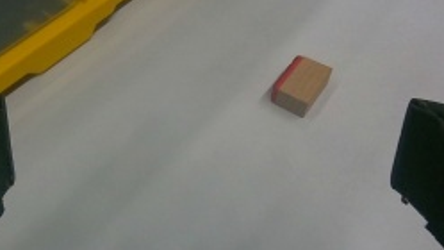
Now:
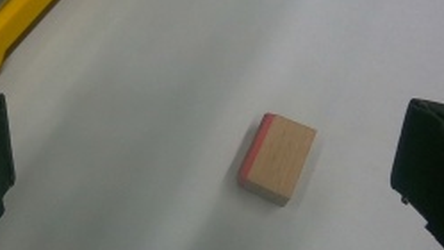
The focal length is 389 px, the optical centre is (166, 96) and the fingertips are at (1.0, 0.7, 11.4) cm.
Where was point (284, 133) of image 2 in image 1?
[309, 67]
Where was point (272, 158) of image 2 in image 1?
[299, 80]
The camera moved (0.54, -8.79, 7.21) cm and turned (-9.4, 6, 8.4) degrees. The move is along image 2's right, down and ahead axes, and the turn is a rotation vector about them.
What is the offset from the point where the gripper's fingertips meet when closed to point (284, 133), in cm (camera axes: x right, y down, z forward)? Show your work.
Same point in image 1: (309, 67)
Lens distortion: small
Without the rotation = (309, 67) rotated by (9.4, -6, -8.4) degrees = (258, -14)
Disparity in y = -14 - 133 = -147 px
Pixels from centre = -14 - 96 = -110 px
Depth = (focal length × move down - pixels from centre × move ahead) / disparity = (389 × (-8.79) - (-110) × 7.21) / (-147) = (-3419.31 - (-793.1)) / (-147) = -2626.21 / (-147) = 17.9 cm
Right of the camera = (x - centre x) × depth / focal length = (284 - 166) × 17.9 / 389 = 5.4 cm
Down from the camera = (y - centre y) × depth / focal length = (133 - 96) × 17.9 / 389 = 1.7 cm
From the fingertips = (right, down, depth) - fingertips = (5.4, 1.7, 17.9) - (1.0, 0.7, 11.4) = (4.4, 1.0, 6.5) cm
Between the fingers? no
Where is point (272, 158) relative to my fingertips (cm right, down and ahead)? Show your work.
Same point in image 1: (299, 80)
Lens distortion: small
Without the rotation = (299, 80) rotated by (9.4, -6, -8.4) degrees = (249, 0)
Disparity in y = 0 - 158 = -158 px
Pixels from centre = 0 - 96 = -96 px
Depth = (focal length × move down - pixels from centre × move ahead) / disparity = (389 × (-8.79) - (-96) × 7.21) / (-158) = (-3419.31 - (-692.16)) / (-158) = -2727.15 / (-158) = 17.3 cm
Right of the camera = (x - centre x) × depth / focal length = (272 - 166) × 17.3 / 389 = 4.7 cm
Down from the camera = (y - centre y) × depth / focal length = (158 - 96) × 17.3 / 389 = 2.8 cm
From the fingertips = (right, down, depth) - fingertips = (4.7, 2.8, 17.3) - (1.0, 0.7, 11.4) = (3.7, 2.1, 5.9) cm
Between the fingers? no
